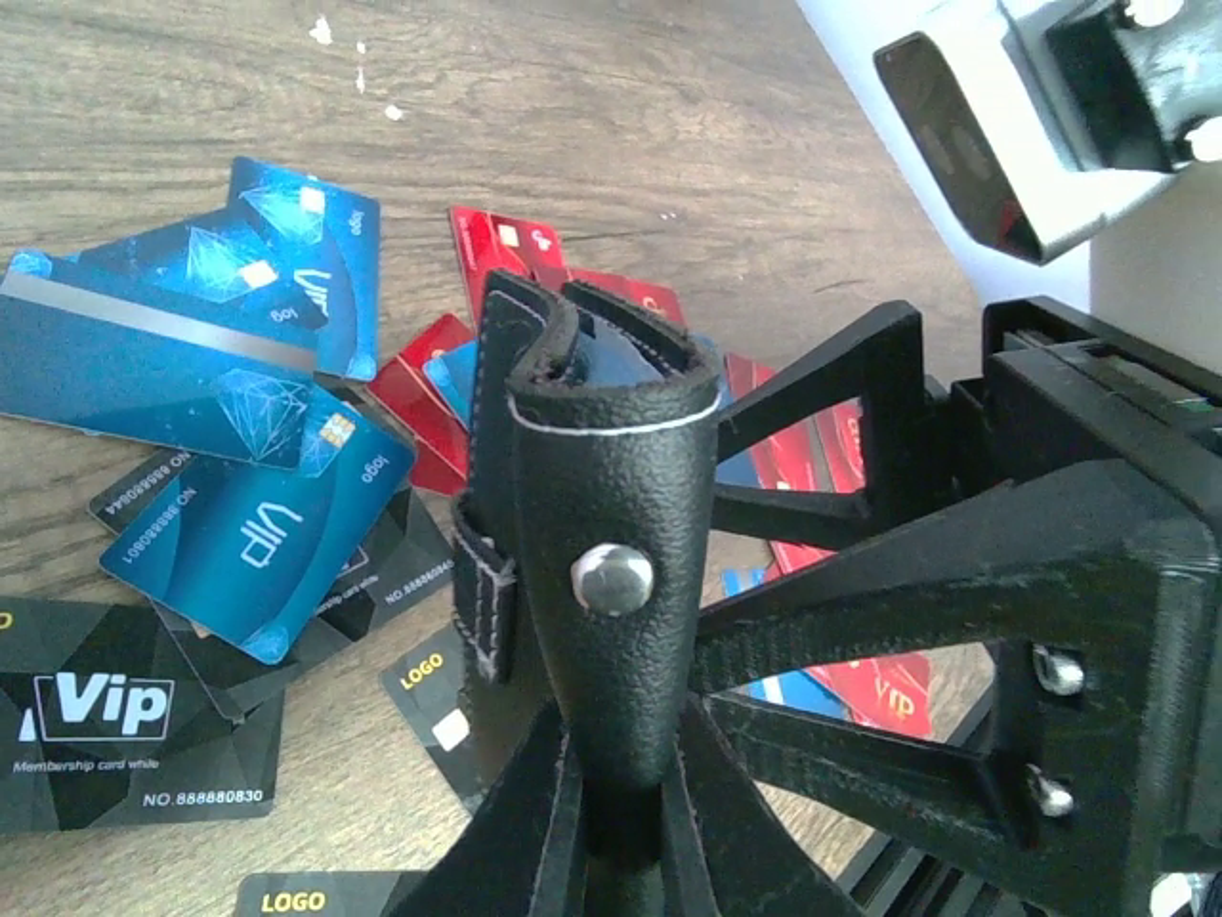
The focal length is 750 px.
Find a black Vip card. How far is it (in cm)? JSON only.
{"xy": [117, 736], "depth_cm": 18.4}
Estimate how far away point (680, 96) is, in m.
0.48
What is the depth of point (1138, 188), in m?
0.10
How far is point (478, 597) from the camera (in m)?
0.12
